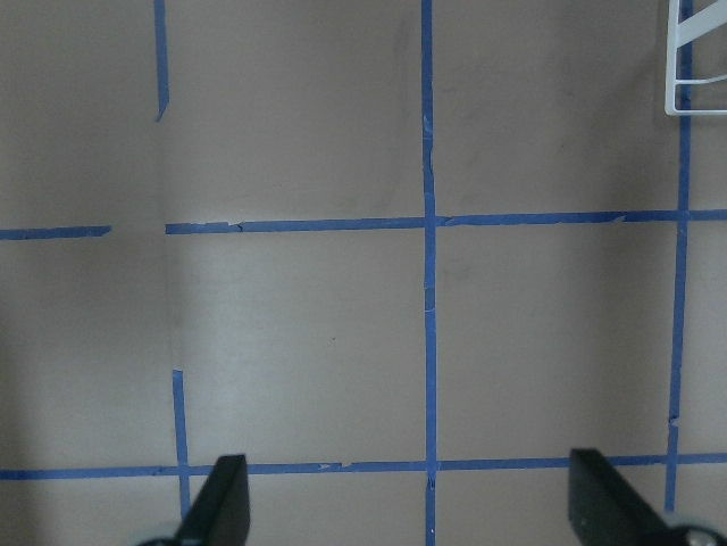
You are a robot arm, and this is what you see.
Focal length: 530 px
line length pixel x=506, y=261 to pixel x=640, y=414 (mm) = 202
pixel x=352, y=254 distance from lens (mm) = 500
straight-line distance pixel x=629, y=428 to pixel x=352, y=254 (mm) = 320
